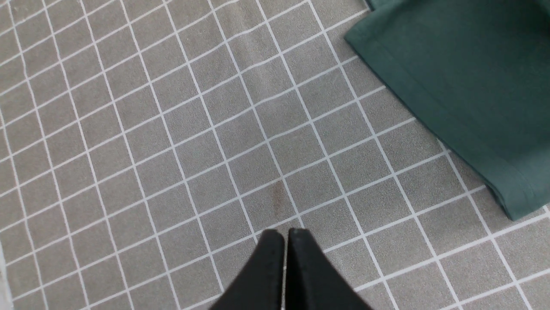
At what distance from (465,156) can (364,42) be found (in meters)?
0.140

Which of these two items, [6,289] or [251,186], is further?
[6,289]

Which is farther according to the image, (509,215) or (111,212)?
(111,212)

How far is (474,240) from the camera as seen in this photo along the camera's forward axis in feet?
1.082

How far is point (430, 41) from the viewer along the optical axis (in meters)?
0.360

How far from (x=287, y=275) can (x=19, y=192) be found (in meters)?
0.456

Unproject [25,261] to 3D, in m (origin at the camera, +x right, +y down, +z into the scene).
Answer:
(-0.280, 0.114, 0.434)

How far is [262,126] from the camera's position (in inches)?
15.41

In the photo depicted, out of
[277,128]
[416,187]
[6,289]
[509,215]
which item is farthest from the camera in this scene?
[6,289]

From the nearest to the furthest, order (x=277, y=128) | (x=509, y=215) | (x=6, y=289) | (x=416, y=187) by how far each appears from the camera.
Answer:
1. (x=509, y=215)
2. (x=416, y=187)
3. (x=277, y=128)
4. (x=6, y=289)

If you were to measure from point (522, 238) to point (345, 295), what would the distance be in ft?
1.016

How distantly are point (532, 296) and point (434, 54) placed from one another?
0.220 metres

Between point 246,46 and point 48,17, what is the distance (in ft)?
0.878

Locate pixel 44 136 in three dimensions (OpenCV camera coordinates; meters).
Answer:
(-0.271, -0.027, 0.455)

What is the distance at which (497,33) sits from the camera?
349mm

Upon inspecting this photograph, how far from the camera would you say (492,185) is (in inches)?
12.23

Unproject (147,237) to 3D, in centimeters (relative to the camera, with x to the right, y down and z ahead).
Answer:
(-13.4, 8.0, 40.3)

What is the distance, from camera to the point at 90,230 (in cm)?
42.0

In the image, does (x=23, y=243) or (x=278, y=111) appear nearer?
(x=278, y=111)

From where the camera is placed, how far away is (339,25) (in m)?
0.390

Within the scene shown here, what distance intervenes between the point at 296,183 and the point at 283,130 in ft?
0.178

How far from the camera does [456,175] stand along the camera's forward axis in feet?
1.118

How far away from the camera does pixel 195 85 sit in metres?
0.419
